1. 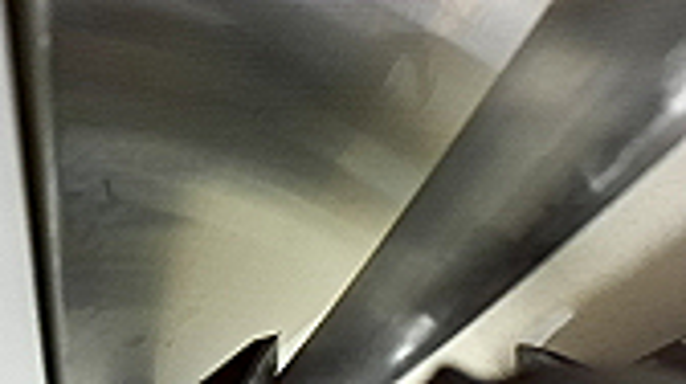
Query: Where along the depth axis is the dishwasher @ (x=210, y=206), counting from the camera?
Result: 8.7 inches
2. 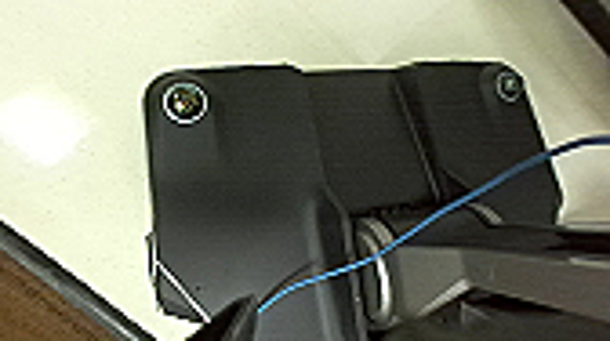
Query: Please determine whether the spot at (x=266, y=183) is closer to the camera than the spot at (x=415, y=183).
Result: Yes
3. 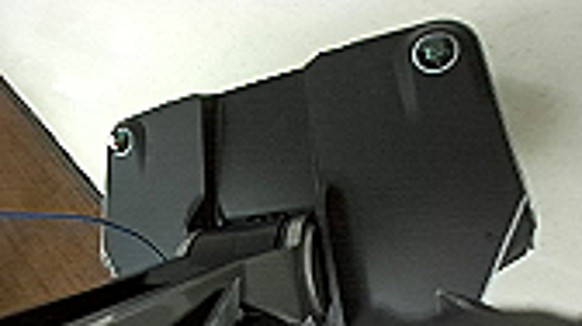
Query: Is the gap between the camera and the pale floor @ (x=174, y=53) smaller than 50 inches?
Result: Yes
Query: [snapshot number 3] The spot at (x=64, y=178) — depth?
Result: 40.1 inches
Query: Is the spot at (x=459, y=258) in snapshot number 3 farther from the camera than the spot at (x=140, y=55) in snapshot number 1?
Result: Yes
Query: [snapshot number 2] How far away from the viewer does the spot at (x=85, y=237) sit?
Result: 24.4 inches
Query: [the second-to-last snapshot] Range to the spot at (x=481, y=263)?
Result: 10.6 inches
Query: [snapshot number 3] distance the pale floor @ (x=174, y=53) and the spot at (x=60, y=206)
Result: 24.1 inches
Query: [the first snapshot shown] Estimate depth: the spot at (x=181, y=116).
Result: 6.5 inches
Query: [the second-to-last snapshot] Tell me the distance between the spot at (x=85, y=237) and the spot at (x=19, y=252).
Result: 4.2 inches
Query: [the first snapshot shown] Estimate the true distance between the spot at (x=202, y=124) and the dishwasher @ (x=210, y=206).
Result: 2.5 inches
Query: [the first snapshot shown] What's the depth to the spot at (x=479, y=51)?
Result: 6.8 inches
